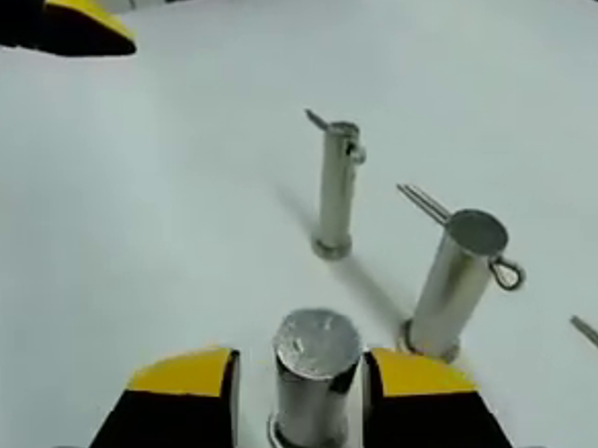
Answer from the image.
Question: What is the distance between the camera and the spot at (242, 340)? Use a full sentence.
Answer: In camera coordinates, the spot at (242, 340) has a depth of 0.16 m.

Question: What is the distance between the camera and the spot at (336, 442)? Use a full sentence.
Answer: In camera coordinates, the spot at (336, 442) has a depth of 0.13 m.

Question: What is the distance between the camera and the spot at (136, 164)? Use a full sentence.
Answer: In camera coordinates, the spot at (136, 164) has a depth of 0.24 m.

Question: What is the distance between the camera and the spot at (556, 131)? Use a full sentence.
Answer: In camera coordinates, the spot at (556, 131) has a depth of 0.28 m.

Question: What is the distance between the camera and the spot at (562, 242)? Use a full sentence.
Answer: In camera coordinates, the spot at (562, 242) has a depth of 0.20 m.

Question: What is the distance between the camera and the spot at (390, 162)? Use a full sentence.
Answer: In camera coordinates, the spot at (390, 162) has a depth of 0.25 m.

